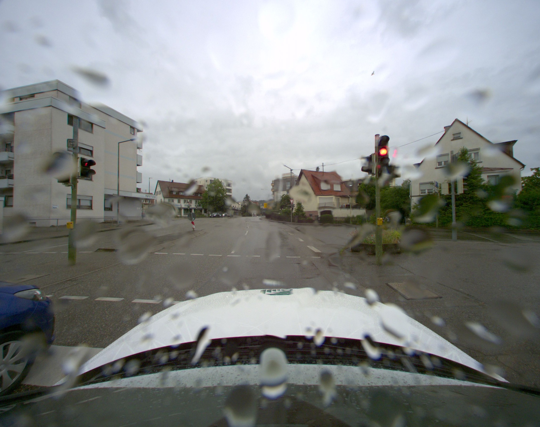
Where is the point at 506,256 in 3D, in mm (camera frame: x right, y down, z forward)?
(6648, 1237, 5772)

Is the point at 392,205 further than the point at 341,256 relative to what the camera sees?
Yes

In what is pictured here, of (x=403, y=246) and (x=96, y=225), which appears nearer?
(x=403, y=246)

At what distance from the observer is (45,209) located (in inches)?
789

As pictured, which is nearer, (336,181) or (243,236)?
(243,236)

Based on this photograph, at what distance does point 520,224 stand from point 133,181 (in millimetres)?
44162

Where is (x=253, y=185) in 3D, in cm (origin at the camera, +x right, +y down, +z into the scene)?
(-628, -804, 6169)

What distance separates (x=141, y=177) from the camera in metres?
32.3

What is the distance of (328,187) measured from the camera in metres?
34.4

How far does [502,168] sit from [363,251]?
2218 cm

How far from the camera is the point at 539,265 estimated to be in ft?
15.5

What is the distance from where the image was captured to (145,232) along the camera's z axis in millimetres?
15290

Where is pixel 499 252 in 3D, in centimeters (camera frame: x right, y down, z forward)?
(713, 124, 638)

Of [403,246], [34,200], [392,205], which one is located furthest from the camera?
[392,205]

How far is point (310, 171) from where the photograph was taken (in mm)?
36342

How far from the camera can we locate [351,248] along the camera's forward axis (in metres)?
7.39

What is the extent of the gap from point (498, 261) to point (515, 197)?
19.1m

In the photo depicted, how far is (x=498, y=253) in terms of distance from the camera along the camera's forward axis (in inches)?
243

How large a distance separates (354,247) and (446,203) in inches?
742

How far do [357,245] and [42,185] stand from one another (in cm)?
2941

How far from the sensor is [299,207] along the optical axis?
32178 mm

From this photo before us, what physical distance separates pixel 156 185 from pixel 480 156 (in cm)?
8231

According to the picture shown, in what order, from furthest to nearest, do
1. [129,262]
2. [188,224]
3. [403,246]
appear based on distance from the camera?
[188,224] → [403,246] → [129,262]
